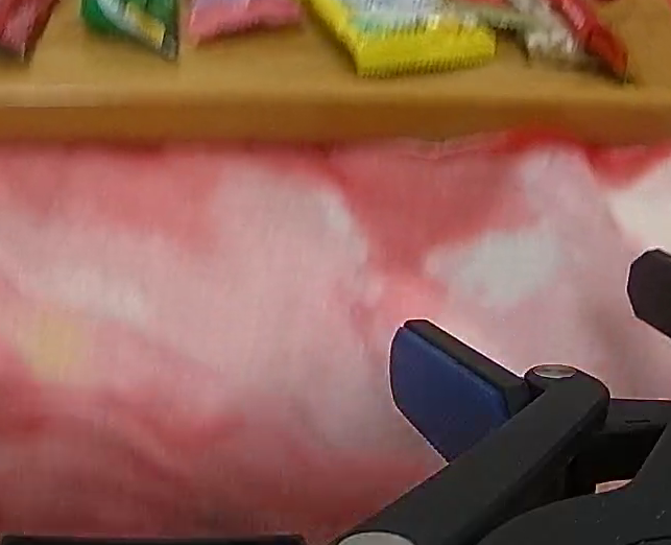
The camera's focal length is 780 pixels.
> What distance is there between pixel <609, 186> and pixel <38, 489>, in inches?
I'd say 8.9 inches.
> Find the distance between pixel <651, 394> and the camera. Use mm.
241 millimeters from the camera.
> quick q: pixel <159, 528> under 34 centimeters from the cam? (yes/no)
Yes
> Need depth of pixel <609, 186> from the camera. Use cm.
Estimated at 28.8 centimeters.
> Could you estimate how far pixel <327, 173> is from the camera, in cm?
27.1 centimeters, roughly.
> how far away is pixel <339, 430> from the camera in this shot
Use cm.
It's roughly 21.4 centimeters from the lens.
